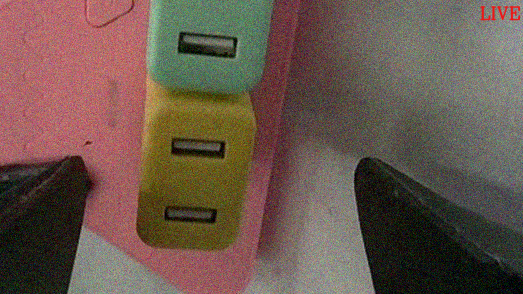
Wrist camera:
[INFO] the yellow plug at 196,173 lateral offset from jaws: 0.5 cm to the left.
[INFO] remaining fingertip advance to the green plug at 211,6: 1.0 cm.
